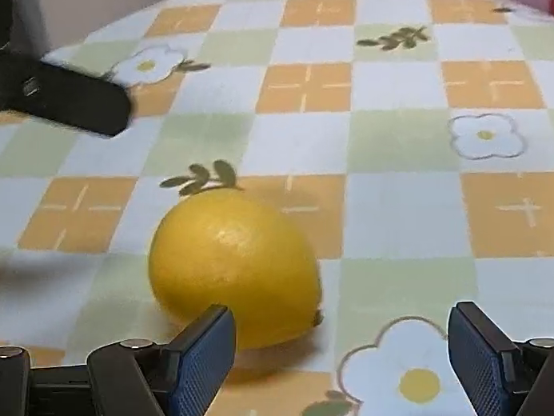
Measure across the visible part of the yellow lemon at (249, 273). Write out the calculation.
Physical size ≈ 6.2 cm
Edge pixels: (155, 233), (319, 303)
Apparent size = √((319 − 155)² + (303 − 233)²) = 178 px
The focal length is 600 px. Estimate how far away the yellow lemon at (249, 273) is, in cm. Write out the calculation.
Depth = focal length × physical size / apparent size = 600 × 6.2 / 178 = 20.9 cm
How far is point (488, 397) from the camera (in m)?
0.102
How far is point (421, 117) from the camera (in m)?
0.321
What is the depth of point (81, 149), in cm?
32.9
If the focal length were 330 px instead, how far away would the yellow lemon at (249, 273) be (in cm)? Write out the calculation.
Depth = focal length × physical size / apparent size = 330 × 6.2 / 178 = 11.5 cm
